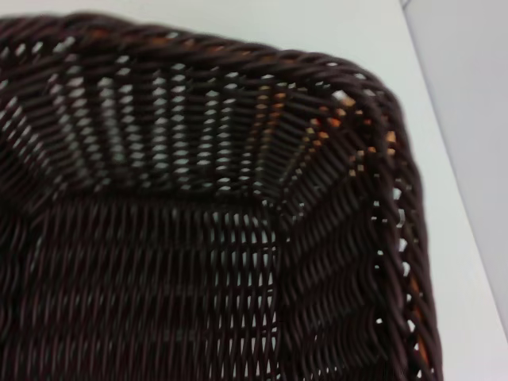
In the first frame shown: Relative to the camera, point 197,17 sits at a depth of 39.6 cm.
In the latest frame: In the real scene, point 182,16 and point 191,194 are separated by 15.4 cm, point to point.
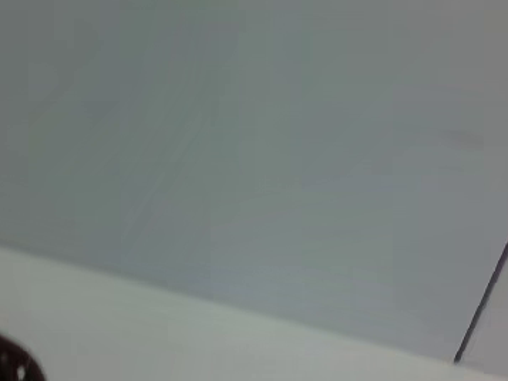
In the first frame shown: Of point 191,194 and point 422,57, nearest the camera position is point 191,194.
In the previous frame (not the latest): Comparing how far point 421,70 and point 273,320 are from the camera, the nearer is point 273,320.
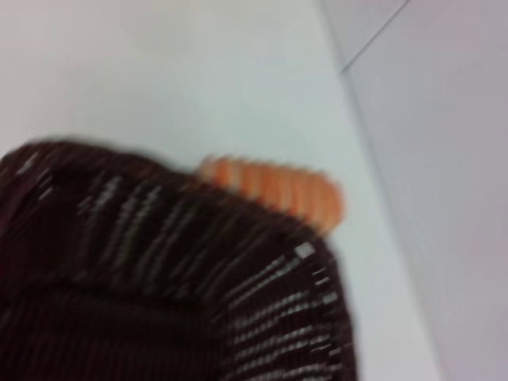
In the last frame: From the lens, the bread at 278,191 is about 38.2 cm away.
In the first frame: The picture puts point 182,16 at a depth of 38.8 cm.
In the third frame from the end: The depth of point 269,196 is 34.1 cm.
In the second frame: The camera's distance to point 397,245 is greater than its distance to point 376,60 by 6.7 cm.
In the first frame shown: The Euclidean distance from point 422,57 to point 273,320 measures 36.1 cm.
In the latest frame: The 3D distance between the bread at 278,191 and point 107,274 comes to 14.2 cm.
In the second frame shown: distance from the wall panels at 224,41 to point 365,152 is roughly 9.7 cm
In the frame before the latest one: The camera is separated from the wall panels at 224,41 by 44.6 cm.
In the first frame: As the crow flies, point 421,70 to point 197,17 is 26.5 cm.
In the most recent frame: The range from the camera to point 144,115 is 39.9 cm.
